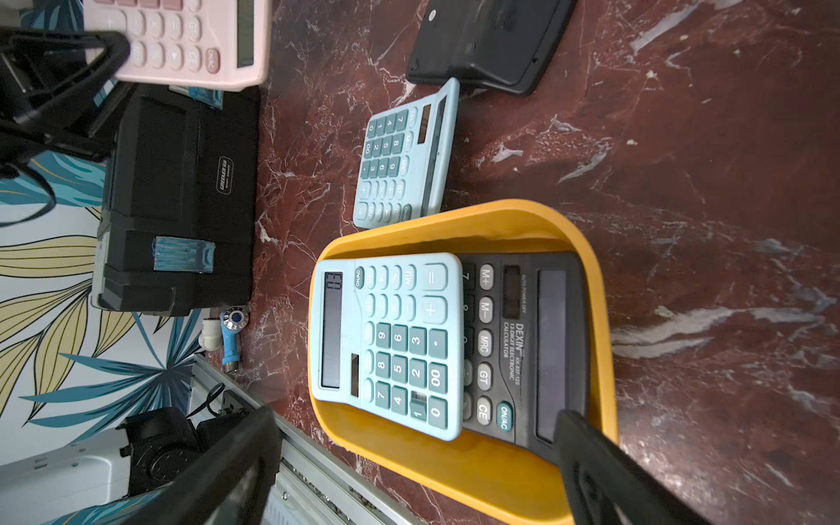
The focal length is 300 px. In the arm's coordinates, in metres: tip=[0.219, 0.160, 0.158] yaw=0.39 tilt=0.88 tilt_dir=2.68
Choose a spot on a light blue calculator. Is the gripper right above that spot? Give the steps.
Light blue calculator: pixel (390, 340)
Where the gripper would land: (531, 369)
Error right in the image ≈ -0.101 m
Error up in the image ≈ 0.012 m
Image right, in the arm's axes = (cos(yaw), sin(yaw)) = (cos(0.39), sin(0.39)) = (0.925, 0.380)
Image up, in the arm's axes = (-sin(yaw), cos(yaw)) = (-0.380, 0.925)
Move = error right * image right + error up * image up = -0.101 * (0.925, 0.380) + 0.012 * (-0.380, 0.925) = (-0.098, -0.027) m
Goal = tip + move = (0.219, 0.160) + (-0.098, -0.027) = (0.121, 0.133) m
Distance to move = sqrt((-0.098)^2 + (-0.027)^2) = 0.102 m
Lined up (within 0.02 m)? 0.102 >= 0.02, so no
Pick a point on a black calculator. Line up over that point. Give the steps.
Black calculator: pixel (522, 340)
Where the gripper would land: (531, 369)
Error right in the image ≈ -0.005 m
Error up in the image ≈ 0.017 m
Image right, in the arm's axes = (cos(yaw), sin(yaw)) = (cos(0.39), sin(0.39)) = (0.925, 0.380)
Image up, in the arm's axes = (-sin(yaw), cos(yaw)) = (-0.380, 0.925)
Move = error right * image right + error up * image up = -0.005 * (0.925, 0.380) + 0.017 * (-0.380, 0.925) = (-0.011, 0.014) m
Goal = tip + move = (0.219, 0.160) + (-0.011, 0.014) = (0.208, 0.174) m
Distance to move = sqrt((-0.011)^2 + 0.014^2) = 0.018 m
Lined up before moving (within 0.02 m)? 0.018 < 0.02, so yes
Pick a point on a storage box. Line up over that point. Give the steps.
Storage box: pixel (455, 218)
Where the gripper would land: (531, 369)
Error right in the image ≈ -0.033 m
Error up in the image ≈ 0.089 m
Image right, in the arm's axes = (cos(yaw), sin(yaw)) = (cos(0.39), sin(0.39)) = (0.925, 0.380)
Image up, in the arm's axes = (-sin(yaw), cos(yaw)) = (-0.380, 0.925)
Move = error right * image right + error up * image up = -0.033 * (0.925, 0.380) + 0.089 * (-0.380, 0.925) = (-0.064, 0.070) m
Goal = tip + move = (0.219, 0.160) + (-0.064, 0.070) = (0.155, 0.230) m
Distance to move = sqrt((-0.064)^2 + 0.070^2) = 0.095 m
Lined up before moving (within 0.02 m)? 0.095 >= 0.02, so no
